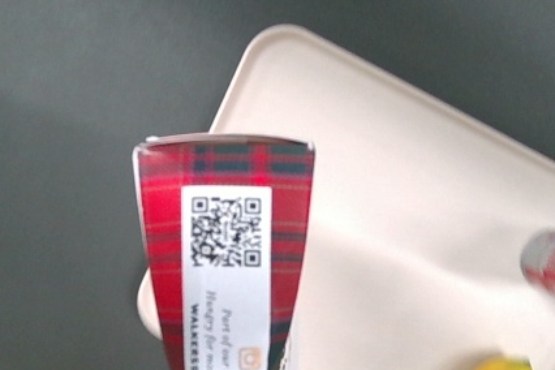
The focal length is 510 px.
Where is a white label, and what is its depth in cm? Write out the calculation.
Position in the image: (224, 219)
Edge pixels: (184, 359), (266, 359)
Size in the image = 266 - 184 = 82 px
Actual size: about 1.8 cm
Distance = focal length * actual size / size in the image = 510 * 1.8 / 82 = 11.2 cm
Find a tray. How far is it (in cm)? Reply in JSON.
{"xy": [430, 201], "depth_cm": 41.1}
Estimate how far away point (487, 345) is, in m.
0.440
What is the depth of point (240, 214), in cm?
10.5
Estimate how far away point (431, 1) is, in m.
0.381
